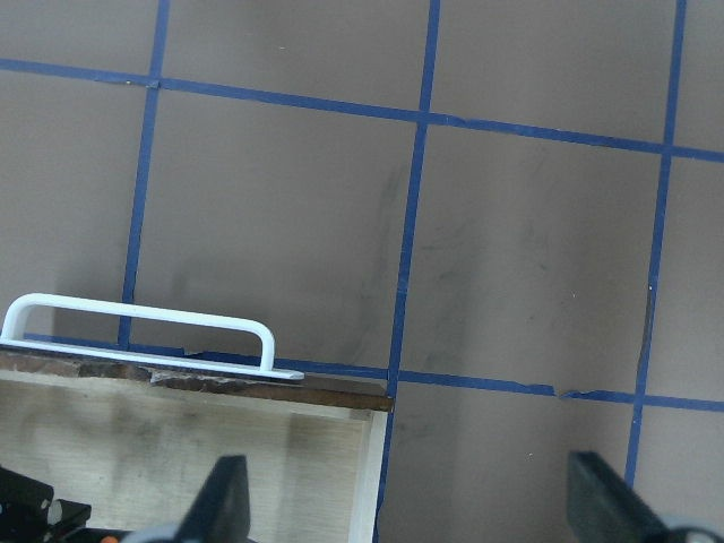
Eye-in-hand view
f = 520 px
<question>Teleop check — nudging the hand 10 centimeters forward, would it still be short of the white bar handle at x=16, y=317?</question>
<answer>yes</answer>
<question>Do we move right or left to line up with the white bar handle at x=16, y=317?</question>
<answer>left</answer>
